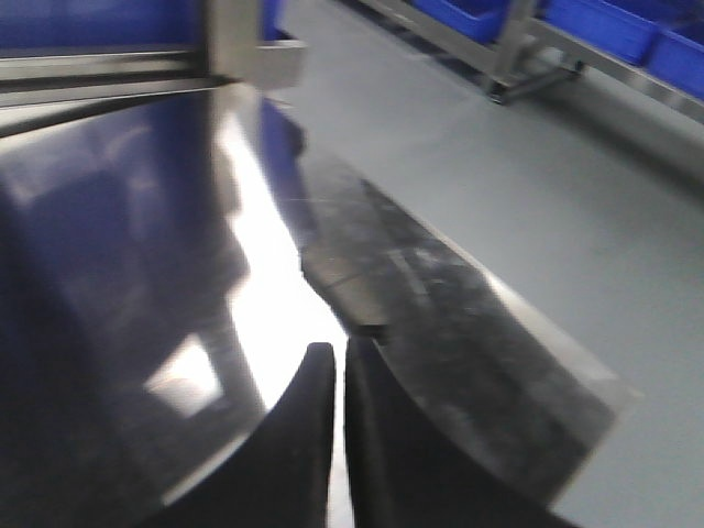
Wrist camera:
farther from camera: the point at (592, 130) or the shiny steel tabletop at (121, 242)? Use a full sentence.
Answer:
Between the point at (592, 130) and the shiny steel tabletop at (121, 242), the greater distance from the camera belongs to the point at (592, 130).
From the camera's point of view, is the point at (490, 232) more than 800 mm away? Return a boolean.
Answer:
true
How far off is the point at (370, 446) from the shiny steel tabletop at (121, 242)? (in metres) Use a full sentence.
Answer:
The point at (370, 446) lies at a distance from the shiny steel tabletop at (121, 242) of about 0.445 m.
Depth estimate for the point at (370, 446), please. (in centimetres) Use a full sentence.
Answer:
The camera sees the point at (370, 446) at a depth of 7.7 cm.
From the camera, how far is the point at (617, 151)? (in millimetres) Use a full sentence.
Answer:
Looking through the camera, the point at (617, 151) is about 2140 mm away.
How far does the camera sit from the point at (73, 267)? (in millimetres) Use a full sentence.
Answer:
Measured from the camera, the point at (73, 267) is 446 mm away.
